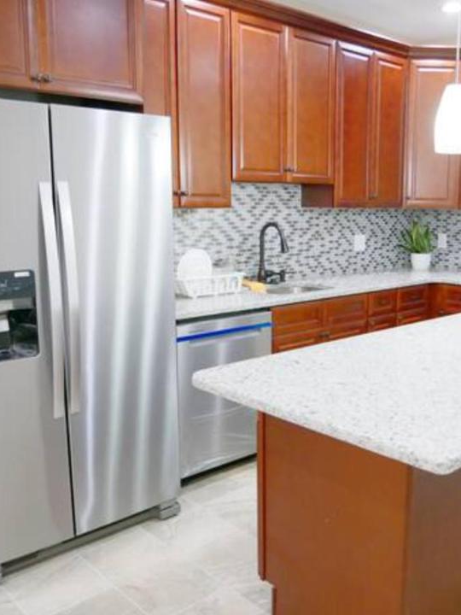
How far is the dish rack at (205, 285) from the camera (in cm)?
337.9
